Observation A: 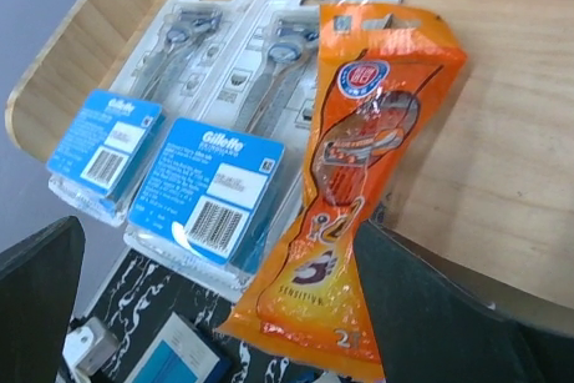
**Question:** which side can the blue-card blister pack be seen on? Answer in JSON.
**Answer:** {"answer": "left"}

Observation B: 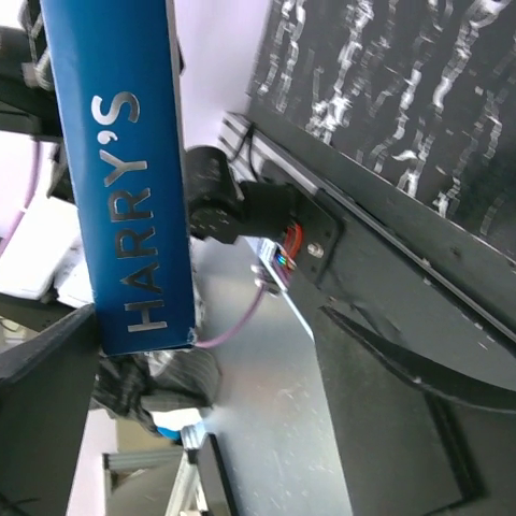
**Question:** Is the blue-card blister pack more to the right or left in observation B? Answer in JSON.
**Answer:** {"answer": "left"}

